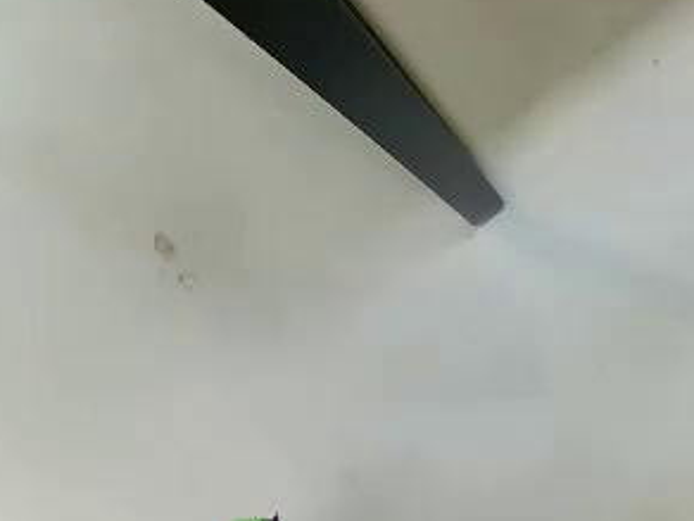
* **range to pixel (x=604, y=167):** 22.2 centimetres.
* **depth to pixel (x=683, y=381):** 21.1 centimetres.
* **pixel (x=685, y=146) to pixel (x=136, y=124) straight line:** 16.3 centimetres.
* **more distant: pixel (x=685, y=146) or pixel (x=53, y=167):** Pixel (x=53, y=167).
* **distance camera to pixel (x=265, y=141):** 24.9 centimetres.
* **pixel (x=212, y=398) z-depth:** 24.5 centimetres.
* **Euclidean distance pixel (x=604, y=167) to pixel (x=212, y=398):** 12.8 centimetres.
